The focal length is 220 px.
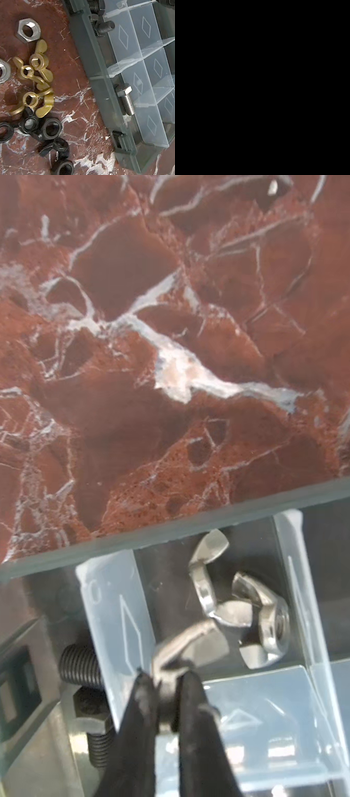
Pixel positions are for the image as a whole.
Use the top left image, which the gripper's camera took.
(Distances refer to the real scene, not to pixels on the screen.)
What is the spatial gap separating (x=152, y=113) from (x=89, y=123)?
99 millimetres

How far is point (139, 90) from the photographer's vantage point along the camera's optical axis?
1.126ft

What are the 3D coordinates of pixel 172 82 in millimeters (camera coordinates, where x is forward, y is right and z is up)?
(362, 149, 8)

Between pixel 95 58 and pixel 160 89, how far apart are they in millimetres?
149

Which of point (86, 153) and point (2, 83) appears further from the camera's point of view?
point (86, 153)

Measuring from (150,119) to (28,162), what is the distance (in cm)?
17.8

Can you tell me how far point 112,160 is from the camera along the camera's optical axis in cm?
35.4

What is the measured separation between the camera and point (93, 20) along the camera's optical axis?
31.7cm

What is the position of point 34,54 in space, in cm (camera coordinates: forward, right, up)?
(27.8, -5.7, 3.7)

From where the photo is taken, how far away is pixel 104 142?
348 millimetres

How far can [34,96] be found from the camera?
27.9 cm

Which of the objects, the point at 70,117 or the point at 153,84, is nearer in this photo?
the point at 70,117

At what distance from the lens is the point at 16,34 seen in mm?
274

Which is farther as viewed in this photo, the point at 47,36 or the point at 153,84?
the point at 153,84

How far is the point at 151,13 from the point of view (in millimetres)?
340

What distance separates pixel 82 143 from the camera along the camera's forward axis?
1.069ft

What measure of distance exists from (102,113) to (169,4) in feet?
0.588
